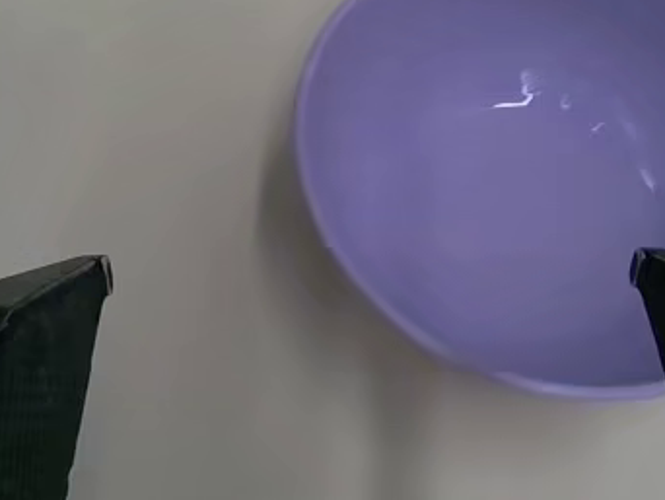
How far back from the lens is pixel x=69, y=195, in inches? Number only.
9.2

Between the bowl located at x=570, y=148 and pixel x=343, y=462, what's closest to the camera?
pixel x=343, y=462

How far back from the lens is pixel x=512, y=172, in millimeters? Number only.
230

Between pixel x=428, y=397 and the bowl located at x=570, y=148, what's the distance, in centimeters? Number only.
8.8

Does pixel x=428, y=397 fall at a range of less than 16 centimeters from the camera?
nope

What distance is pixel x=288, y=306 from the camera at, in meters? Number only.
0.218

